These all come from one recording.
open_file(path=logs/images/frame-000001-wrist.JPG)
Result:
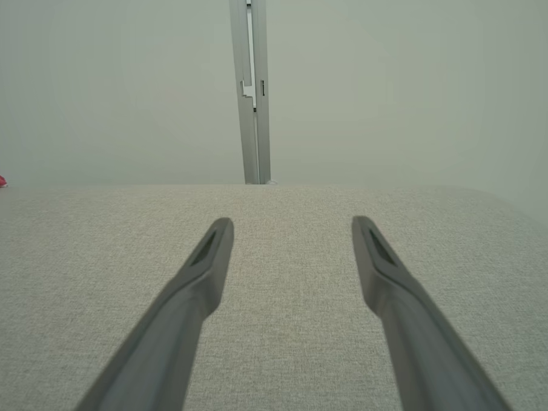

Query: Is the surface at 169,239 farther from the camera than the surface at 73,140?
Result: no
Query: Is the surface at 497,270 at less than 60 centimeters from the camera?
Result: yes
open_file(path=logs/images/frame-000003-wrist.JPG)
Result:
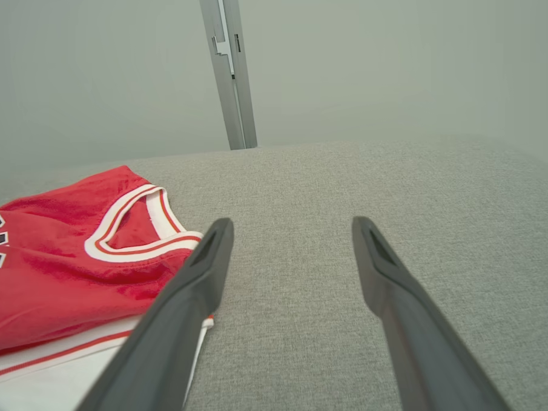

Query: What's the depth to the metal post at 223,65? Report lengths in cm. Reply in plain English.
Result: The camera is separated from the metal post at 223,65 by 62.9 centimeters.
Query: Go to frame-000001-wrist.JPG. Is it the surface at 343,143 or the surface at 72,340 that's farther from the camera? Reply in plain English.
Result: From the camera's viewpoint, the farther of the surface at 343,143 and the surface at 72,340 is the surface at 343,143.
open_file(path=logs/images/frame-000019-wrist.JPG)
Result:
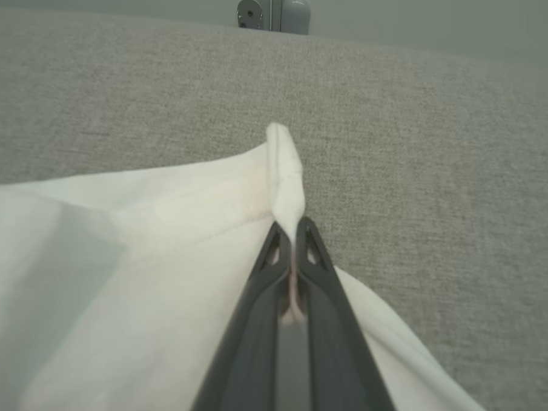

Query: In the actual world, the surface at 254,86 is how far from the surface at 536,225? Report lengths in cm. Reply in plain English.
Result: From the surface at 254,86 to the surface at 536,225 it is 10.9 centimeters.
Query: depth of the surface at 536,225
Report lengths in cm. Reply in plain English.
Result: Looking through the camera, the surface at 536,225 is about 9.1 centimeters away.
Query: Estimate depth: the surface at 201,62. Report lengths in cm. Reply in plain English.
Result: The z-distance from the camera to the surface at 201,62 is 12.2 centimeters.
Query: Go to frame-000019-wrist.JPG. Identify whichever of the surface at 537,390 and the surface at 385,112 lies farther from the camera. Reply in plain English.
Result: Between the surface at 537,390 and the surface at 385,112, the one lying at greater depth is the surface at 385,112.
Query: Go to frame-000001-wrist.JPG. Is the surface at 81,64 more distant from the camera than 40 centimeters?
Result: yes
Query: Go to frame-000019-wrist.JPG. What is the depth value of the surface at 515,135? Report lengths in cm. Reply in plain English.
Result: Relative to the camera, the surface at 515,135 sits at a depth of 10.9 centimeters.
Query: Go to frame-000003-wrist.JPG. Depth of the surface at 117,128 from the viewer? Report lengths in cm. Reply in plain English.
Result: Seen from the camera, the surface at 117,128 lies at a depth of 70.2 centimeters.
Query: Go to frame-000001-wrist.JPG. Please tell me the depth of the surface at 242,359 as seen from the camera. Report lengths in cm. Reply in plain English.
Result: Relative to the camera, the surface at 242,359 sits at a depth of 22.5 centimeters.
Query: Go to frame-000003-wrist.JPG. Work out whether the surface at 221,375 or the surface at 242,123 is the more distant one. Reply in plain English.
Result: Between the surface at 242,123 and the surface at 221,375, the one that lies farther from the camera is the surface at 242,123.
